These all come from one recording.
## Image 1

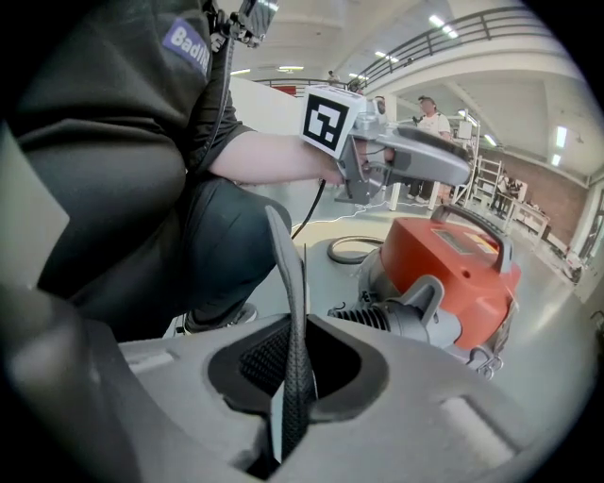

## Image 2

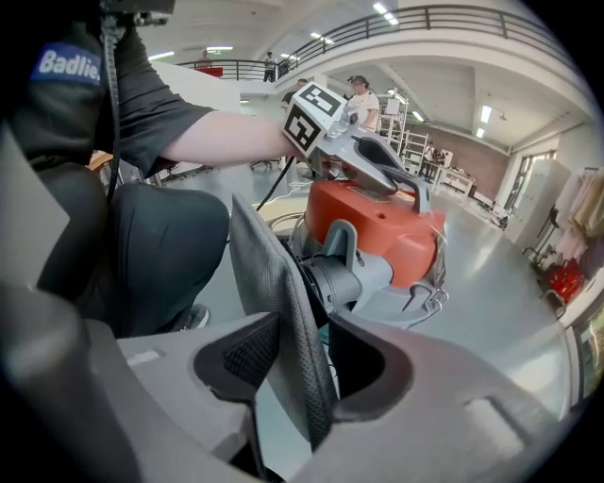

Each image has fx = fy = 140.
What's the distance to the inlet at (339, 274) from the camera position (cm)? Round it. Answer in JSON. {"answer_cm": 13}
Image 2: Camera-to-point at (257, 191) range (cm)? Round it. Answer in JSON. {"answer_cm": 138}
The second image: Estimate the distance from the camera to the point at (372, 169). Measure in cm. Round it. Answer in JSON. {"answer_cm": 17}
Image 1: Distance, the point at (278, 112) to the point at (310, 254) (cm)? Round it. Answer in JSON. {"answer_cm": 363}
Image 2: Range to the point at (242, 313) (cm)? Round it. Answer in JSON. {"answer_cm": 45}
